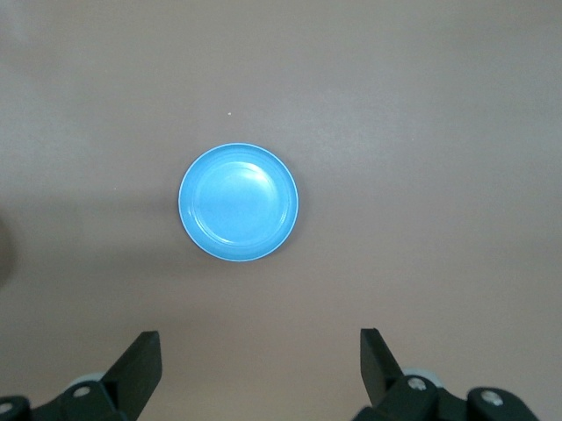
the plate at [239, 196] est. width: 19.6 centimetres
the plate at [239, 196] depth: 56.9 centimetres
